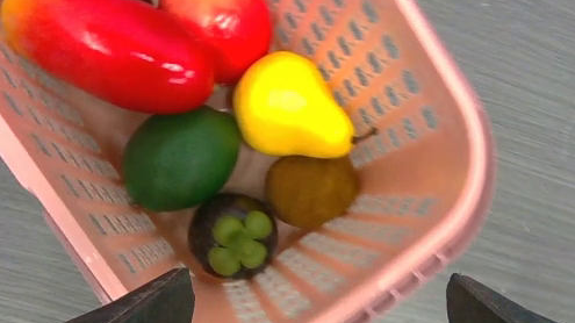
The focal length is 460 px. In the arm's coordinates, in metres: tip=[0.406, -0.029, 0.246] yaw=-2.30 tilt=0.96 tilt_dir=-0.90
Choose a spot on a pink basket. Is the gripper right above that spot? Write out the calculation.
Pink basket: at (346, 14)
Where the gripper would land: (259, 266)
Error right in the picture ≈ 0.035 m
Error up in the picture ≈ 0.141 m
Picture right, in the arm's axes = (cos(yaw), sin(yaw)) = (cos(-2.30), sin(-2.30)) = (-0.666, -0.746)
Picture up, in the arm's axes = (-sin(yaw), cos(yaw)) = (0.746, -0.666)
Move = error right * picture right + error up * picture up = 0.035 * (-0.666, -0.746) + 0.141 * (0.746, -0.666) = (0.082, -0.120) m
Target = tip + move = (0.406, -0.029) + (0.082, -0.120) = (0.488, -0.149) m
Length of the move = sqrt(0.082^2 + (-0.120)^2) = 0.145 m
Lined up (within 0.02 m)? 0.145 >= 0.02, so no
